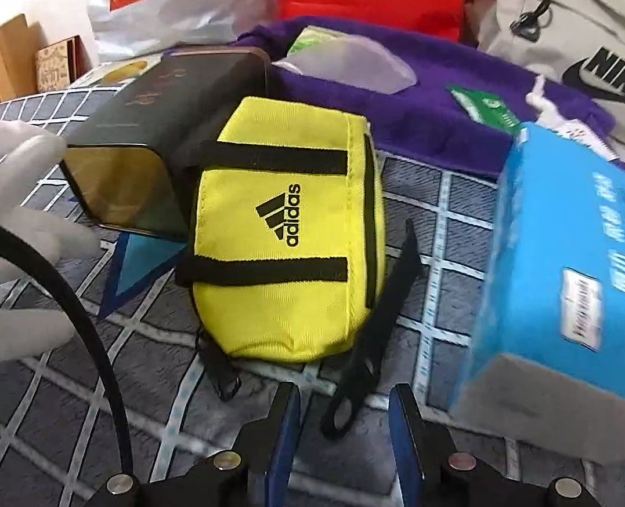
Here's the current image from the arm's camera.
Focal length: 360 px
camera to the spot at column 65, row 195 distance pls
In centimetres, please. Round it.

20

distance from camera to the spot at column 340, row 273? In centimetres, please. Round it.

13

How far into the scene is the grey waist bag at column 599, row 58, counting from the camera? In centimetres, please. Round it.

25

Checking: how far is the blue tissue pack at column 574, row 279 from my camera right now? In centimetres, please. Round it.

9

Work out how far the yellow pouch at column 288, row 232 is from the camera's viewpoint. In centimetres, please. Round it.

14

